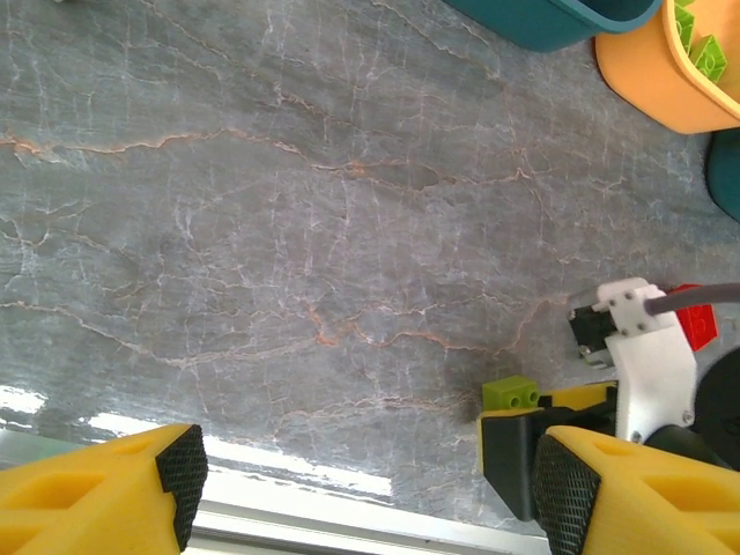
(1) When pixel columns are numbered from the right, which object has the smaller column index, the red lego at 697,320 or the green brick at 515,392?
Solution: The red lego
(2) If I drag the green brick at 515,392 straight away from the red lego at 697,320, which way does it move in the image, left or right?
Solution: Left
